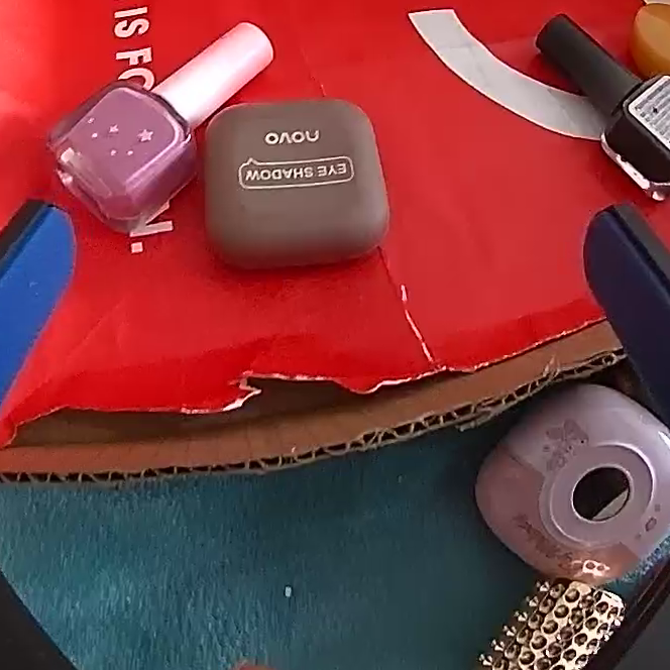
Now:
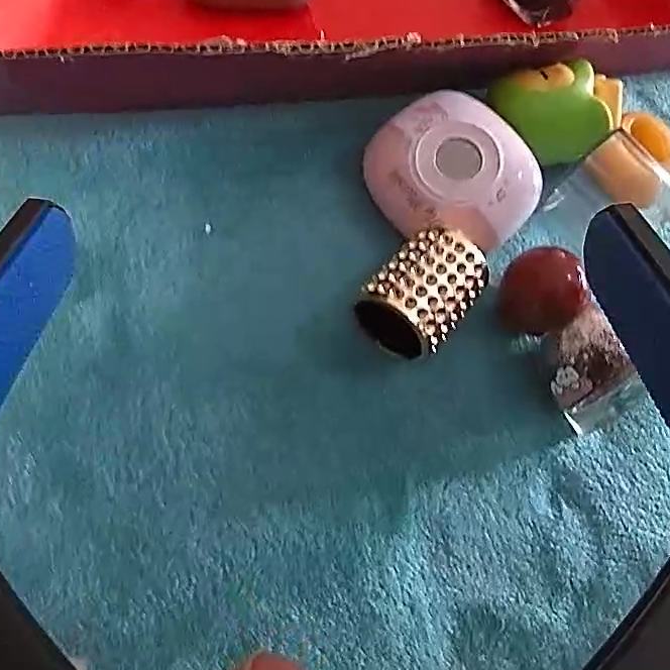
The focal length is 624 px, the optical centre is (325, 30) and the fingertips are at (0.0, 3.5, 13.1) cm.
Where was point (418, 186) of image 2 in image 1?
[552, 534]
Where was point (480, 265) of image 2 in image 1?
[624, 609]
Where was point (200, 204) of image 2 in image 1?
[273, 560]
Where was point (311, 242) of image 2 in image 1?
[422, 591]
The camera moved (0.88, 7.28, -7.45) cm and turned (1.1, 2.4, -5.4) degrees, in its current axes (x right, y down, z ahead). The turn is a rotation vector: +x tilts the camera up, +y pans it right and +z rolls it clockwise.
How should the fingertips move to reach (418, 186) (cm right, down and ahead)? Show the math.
Match in image 1: (552, 534)
Lens distortion: too large to triangulate
Estimated depth ≈ 17.1 cm
Right of the camera = (x − centre x) × depth ÷ focal length = (418 − 325) × 17.1 ÷ 624 = 2.5 cm
Down from the camera = (y − centre y) × depth ÷ focal length = (186 − 30) × 17.1 ÷ 624 = 4.3 cm
From the fingertips = (right, down, depth) − fingertips = (2.5, 4.3, 17.1) − (0.0, 3.5, 13.1) = (2.5, 0.8, 4.0) cm
Between the fingers? no
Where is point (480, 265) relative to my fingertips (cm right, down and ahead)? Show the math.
Match in image 1: (624, 609)
Lens distortion: too large to triangulate
Estimated depth ≈ 15.4 cm
Right of the camera ≈ 4.1 cm
Down from the camera ≈ 6.3 cm
From the fingertips = (right, down, depth) − fingertips = (4.1, 6.3, 15.4) − (0.0, 3.5, 13.1) = (4.1, 2.8, 2.3) cm
Between the fingers? no
